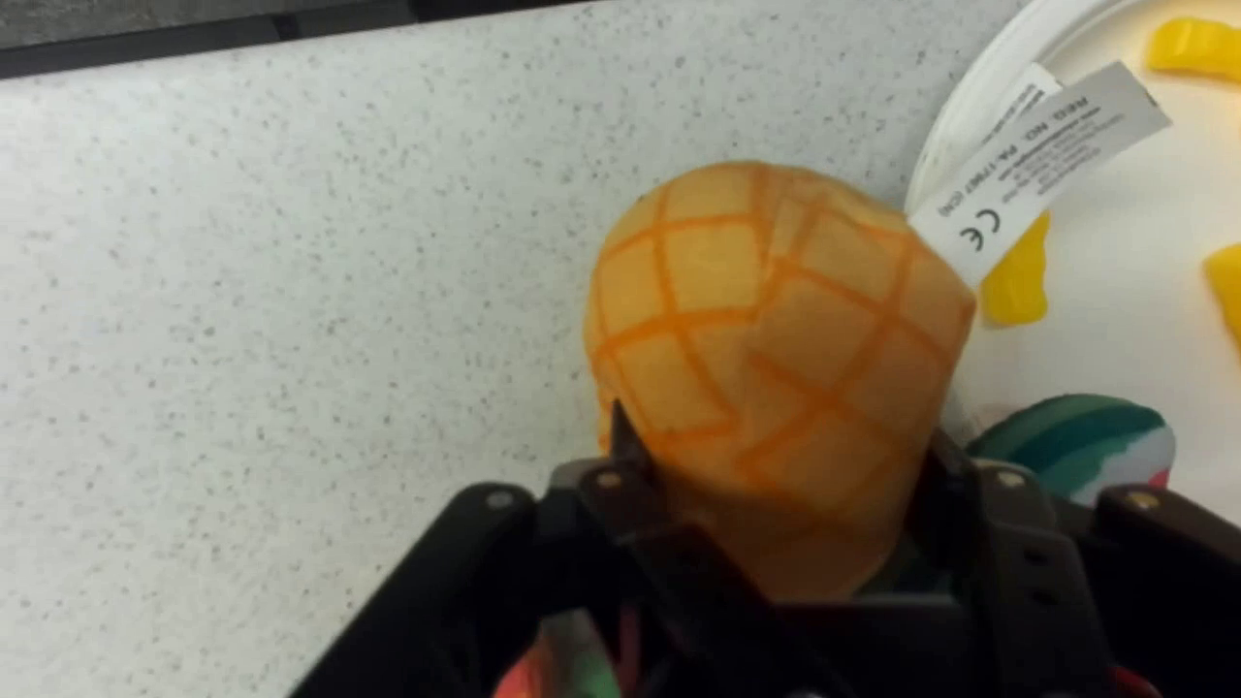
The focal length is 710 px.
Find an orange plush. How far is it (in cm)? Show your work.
Location: (778, 308)
Endpoints: (586, 315), (931, 432)
Size in pixels = √((931 - 586)² + (432 - 315)²) = 364 px
Actual size ≈ 7.3 cm
Depth = focal length · actual size / size in pixels = 710 · 7.3 / 364 = 14.2 cm
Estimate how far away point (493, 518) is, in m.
0.111
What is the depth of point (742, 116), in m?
0.194
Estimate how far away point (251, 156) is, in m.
0.186
